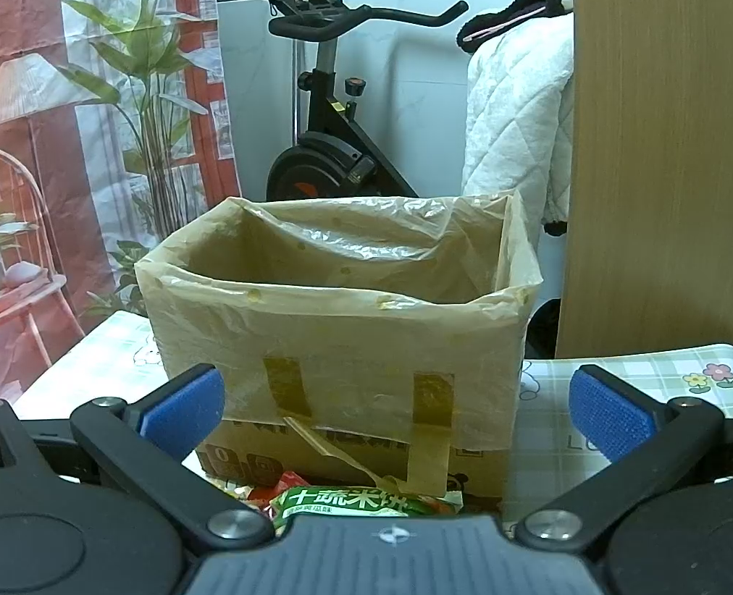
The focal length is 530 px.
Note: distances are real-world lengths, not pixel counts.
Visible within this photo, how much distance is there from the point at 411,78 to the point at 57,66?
1.156 metres

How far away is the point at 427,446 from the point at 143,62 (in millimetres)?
1029

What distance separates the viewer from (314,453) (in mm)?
417

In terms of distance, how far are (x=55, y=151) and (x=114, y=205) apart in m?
0.186

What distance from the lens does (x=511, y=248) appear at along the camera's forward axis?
0.388 m

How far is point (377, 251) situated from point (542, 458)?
0.835ft

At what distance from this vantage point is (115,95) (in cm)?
99.5

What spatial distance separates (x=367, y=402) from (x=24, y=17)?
3.211 ft

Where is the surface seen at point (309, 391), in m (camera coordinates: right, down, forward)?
(-0.040, 0.067, 0.381)

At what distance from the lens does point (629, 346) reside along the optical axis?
76.8 centimetres

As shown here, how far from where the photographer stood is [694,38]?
0.540 m

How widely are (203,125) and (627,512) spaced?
4.185ft

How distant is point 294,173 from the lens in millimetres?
1560

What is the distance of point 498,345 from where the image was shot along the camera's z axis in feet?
1.057

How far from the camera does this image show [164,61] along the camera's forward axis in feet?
3.451

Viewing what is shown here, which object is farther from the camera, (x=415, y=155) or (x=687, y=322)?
(x=415, y=155)

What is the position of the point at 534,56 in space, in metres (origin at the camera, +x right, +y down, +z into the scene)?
(0.269, -0.383, 0.777)

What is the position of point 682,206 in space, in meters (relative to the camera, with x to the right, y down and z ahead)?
(0.427, -0.114, 0.638)

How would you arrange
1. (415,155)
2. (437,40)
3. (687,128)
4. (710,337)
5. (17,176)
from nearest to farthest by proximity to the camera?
1. (687,128)
2. (710,337)
3. (17,176)
4. (437,40)
5. (415,155)

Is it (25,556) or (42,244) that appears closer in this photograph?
(25,556)

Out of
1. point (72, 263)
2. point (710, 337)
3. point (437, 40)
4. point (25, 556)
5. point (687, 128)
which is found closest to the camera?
point (25, 556)

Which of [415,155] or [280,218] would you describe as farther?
[415,155]

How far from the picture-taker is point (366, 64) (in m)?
1.749
